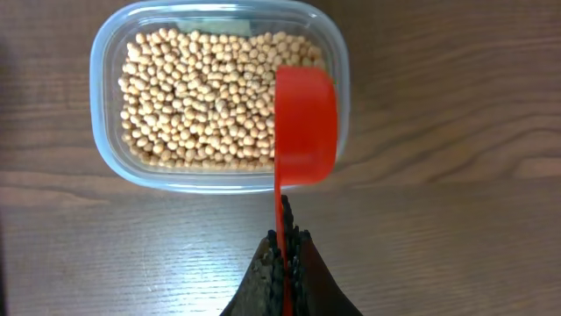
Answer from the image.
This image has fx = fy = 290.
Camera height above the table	252mm
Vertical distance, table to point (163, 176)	70mm
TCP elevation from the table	159mm
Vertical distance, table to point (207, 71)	50mm
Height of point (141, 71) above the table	60mm
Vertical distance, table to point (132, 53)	62mm
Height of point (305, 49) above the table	54mm
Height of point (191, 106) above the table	54mm
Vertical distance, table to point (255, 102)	53mm
